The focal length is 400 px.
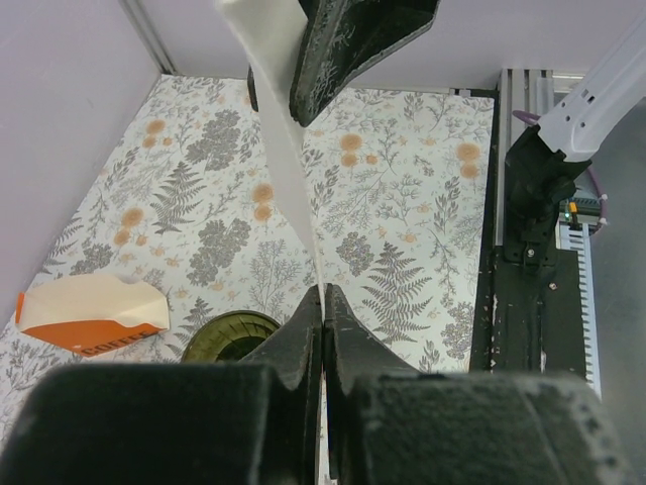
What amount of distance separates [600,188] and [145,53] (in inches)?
35.92

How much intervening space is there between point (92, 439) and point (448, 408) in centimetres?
2.8

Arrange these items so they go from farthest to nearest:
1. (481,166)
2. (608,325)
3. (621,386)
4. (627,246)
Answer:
(481,166)
(627,246)
(608,325)
(621,386)

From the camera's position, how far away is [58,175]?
0.688 metres

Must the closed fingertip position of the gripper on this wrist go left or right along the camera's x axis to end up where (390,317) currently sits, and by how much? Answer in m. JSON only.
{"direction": "right", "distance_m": 0.088}

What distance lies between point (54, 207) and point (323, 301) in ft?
2.439

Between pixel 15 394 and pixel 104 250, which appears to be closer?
pixel 15 394

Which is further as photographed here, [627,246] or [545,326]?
[627,246]

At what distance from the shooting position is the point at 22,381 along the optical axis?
57.8 cm

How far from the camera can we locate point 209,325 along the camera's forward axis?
36.1 centimetres

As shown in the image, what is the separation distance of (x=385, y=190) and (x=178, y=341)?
0.397 metres

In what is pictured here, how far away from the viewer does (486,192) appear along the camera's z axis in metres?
0.631

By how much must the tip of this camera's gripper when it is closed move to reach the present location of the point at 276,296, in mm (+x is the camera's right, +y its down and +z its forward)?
(-77, 59, 442)

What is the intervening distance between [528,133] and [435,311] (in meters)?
0.261

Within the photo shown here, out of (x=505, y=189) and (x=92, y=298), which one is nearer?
(x=92, y=298)

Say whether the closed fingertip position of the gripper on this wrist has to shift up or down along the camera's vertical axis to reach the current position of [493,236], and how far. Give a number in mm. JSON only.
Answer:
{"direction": "up", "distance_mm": 30}

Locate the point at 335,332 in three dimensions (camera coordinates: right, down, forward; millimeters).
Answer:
(2, 22, 98)

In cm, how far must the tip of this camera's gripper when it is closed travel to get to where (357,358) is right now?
6.8

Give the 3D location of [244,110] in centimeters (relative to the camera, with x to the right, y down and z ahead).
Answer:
(-16.8, -26.5, 78.9)

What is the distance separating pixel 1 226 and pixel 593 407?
2.566 ft

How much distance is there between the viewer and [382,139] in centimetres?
70.8

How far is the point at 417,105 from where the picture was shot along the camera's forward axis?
28.98 inches

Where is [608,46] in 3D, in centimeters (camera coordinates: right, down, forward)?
(48.2, -33.9, 67.5)

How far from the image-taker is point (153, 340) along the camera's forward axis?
1.914 ft

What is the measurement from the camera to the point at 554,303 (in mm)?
529

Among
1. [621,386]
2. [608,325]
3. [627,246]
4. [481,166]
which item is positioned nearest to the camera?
[621,386]

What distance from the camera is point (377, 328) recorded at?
550 millimetres
